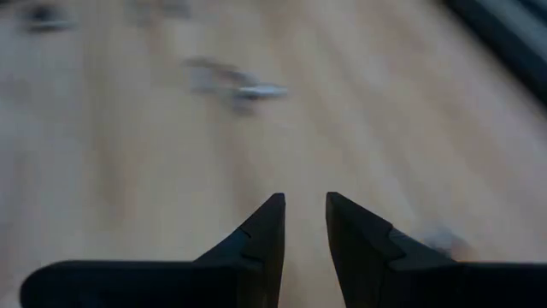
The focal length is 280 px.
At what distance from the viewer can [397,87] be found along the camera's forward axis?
0.880 feet

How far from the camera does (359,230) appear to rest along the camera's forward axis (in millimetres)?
72

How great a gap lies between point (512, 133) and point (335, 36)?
191 mm

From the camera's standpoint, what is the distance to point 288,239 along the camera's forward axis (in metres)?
0.233

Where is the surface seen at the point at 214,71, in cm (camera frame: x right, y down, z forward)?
(-7.2, -9.8, 32.2)

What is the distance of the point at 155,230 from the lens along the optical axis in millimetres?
259

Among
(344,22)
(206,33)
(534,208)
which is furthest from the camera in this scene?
(206,33)

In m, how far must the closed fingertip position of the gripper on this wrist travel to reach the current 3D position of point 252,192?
0.151

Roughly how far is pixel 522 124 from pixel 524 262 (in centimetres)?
11.3

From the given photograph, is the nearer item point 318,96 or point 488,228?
point 488,228

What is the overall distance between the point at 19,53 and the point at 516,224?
633 millimetres

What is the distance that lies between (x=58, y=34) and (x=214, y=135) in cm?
33.0

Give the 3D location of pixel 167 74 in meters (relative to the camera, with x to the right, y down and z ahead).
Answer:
(-0.131, -0.098, 0.335)

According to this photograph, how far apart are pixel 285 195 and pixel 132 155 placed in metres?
0.175

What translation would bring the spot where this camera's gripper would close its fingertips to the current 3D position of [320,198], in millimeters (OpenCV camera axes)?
(29, 18, 133)

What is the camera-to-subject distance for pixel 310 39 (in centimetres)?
31.3

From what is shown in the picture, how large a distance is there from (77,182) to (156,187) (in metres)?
0.099

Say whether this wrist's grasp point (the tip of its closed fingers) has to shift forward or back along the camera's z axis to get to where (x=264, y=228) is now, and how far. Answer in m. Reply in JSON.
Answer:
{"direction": "back", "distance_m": 0.035}

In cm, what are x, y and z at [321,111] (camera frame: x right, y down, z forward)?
(4.6, -4.3, 27.4)

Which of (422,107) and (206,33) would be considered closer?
(422,107)

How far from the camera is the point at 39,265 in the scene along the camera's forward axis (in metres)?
0.268

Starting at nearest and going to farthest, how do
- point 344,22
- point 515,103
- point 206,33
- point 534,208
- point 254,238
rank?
point 254,238
point 534,208
point 515,103
point 344,22
point 206,33

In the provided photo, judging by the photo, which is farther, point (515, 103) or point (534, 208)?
point (515, 103)

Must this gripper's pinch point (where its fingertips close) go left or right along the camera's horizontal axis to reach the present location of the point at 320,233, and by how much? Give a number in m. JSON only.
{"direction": "right", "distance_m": 0.026}

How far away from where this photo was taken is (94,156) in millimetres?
307

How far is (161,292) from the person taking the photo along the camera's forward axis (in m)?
0.036

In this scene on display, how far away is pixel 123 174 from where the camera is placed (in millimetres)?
291
